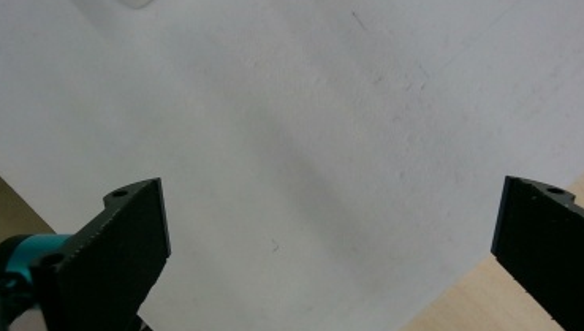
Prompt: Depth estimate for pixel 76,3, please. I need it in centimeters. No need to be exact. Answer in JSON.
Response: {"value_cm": 21}

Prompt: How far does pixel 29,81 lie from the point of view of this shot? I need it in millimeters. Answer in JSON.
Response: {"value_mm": 213}

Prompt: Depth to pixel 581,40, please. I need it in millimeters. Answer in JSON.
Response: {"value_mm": 234}

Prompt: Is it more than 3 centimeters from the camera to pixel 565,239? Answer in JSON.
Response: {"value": true}

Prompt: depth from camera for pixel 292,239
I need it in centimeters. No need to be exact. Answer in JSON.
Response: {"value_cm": 23}

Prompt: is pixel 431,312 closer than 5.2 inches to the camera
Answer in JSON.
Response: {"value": false}

